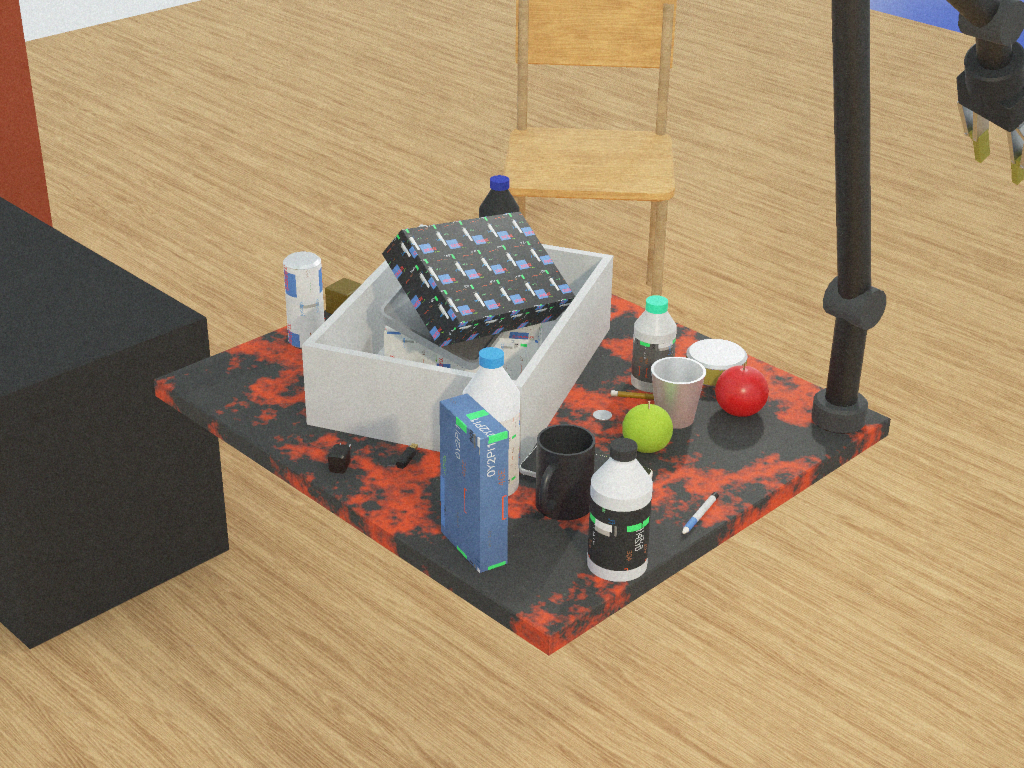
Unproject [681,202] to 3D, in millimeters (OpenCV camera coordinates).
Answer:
(544, -582, 4999)

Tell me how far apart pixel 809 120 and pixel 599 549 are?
4162 millimetres

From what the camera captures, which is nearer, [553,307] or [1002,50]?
[1002,50]

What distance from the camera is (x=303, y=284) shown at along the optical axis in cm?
218.5

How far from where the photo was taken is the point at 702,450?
6.635 feet

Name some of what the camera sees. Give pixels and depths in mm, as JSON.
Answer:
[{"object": "box", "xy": [477, 277], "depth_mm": 2061}, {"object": "plug", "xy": [407, 456], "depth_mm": 1982}]

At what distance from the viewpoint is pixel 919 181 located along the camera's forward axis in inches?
203.63

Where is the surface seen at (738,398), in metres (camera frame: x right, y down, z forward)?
(0.299, 0.019, 2.058)

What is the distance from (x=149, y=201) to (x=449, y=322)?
10.440 feet

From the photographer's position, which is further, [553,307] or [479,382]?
[553,307]

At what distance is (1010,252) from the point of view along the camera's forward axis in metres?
4.706

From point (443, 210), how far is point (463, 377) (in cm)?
303.2

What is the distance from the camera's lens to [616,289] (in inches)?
175.60

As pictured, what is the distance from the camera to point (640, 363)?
2.134m

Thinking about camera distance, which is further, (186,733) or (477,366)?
(186,733)

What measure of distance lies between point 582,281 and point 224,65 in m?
4.161

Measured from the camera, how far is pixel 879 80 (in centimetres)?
603.4

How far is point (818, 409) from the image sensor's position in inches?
81.16
